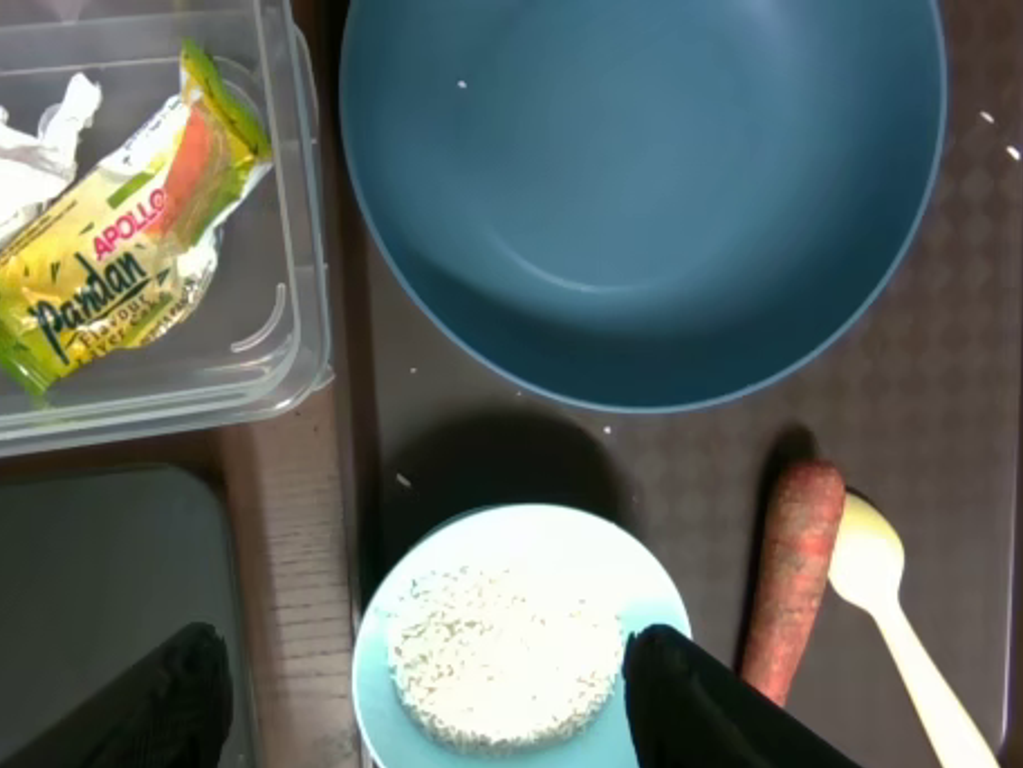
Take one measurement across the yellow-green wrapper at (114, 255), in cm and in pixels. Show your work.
Real size ≈ 12.5 cm
Edge pixels: (7, 369), (255, 106)
Size in the image = sqrt((255 - 7)^2 + (369 - 106)^2) = 361 px
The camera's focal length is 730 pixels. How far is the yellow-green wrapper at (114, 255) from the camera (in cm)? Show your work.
Depth = focal length * real size / size in the image = 730 * 12.5 / 361 = 25.3 cm
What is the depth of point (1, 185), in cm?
23.0
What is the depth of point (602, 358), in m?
0.270
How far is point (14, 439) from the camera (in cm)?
26.4
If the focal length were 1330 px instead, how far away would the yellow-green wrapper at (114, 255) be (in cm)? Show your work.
Depth = focal length * real size / size in the image = 1330 * 12.5 / 361 = 46.1 cm
